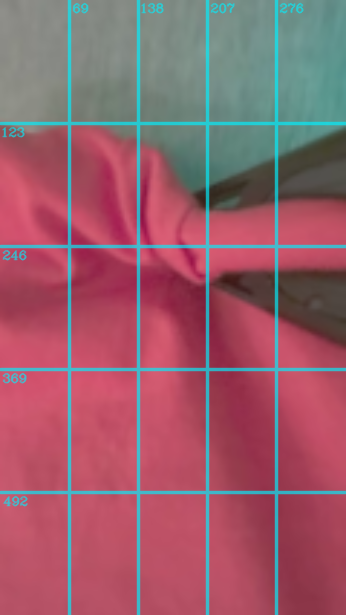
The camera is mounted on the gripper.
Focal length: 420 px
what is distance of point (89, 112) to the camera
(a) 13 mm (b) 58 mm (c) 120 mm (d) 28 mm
c
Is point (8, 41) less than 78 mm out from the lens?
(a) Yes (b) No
b
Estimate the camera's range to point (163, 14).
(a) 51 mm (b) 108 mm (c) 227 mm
b
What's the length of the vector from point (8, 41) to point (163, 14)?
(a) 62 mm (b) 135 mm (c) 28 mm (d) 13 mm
a
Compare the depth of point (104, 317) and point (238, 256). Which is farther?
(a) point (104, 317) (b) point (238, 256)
a
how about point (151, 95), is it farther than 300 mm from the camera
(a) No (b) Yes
a
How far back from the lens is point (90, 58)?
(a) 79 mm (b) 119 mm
b
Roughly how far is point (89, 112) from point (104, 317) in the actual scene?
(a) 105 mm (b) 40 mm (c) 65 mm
c
